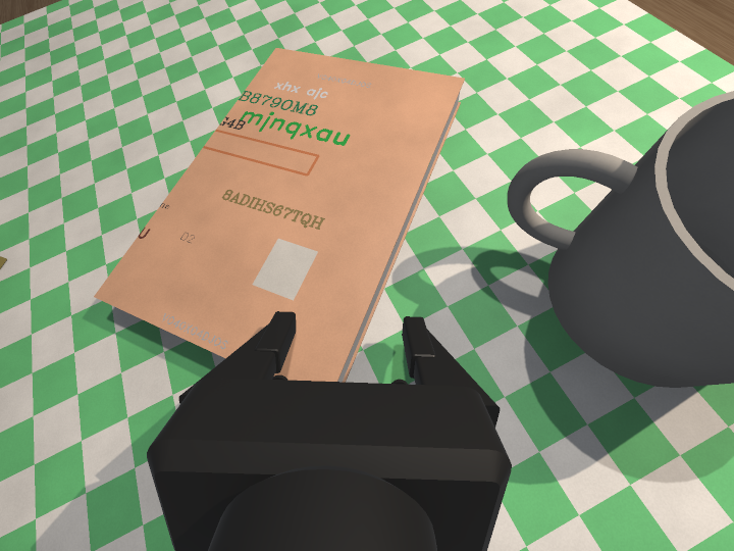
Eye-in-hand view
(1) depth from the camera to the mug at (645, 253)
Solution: 10 cm
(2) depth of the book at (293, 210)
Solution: 19 cm
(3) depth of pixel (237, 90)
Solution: 26 cm
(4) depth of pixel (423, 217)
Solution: 20 cm
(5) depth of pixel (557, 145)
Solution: 20 cm
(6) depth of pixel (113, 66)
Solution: 29 cm
